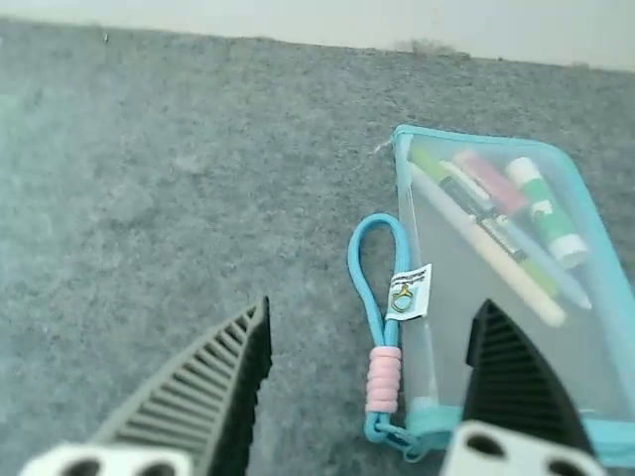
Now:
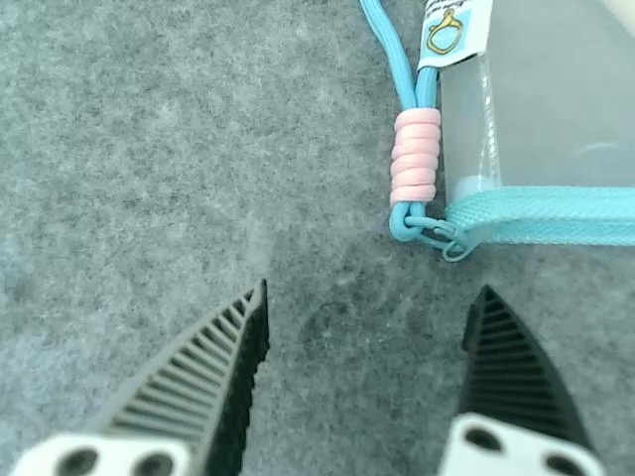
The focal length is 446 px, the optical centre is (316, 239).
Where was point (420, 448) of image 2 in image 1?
out of view
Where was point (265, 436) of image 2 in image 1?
out of view
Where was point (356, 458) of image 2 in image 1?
out of view
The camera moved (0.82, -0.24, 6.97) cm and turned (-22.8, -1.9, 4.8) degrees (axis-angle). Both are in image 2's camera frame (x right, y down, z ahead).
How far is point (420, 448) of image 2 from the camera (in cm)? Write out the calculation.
Match in image 1: out of view, so can't triangulate
Depth by eye ≈ 13.8 cm
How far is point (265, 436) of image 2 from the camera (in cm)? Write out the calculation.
Match in image 1: out of view, so can't triangulate
Depth by eye ≈ 14.1 cm
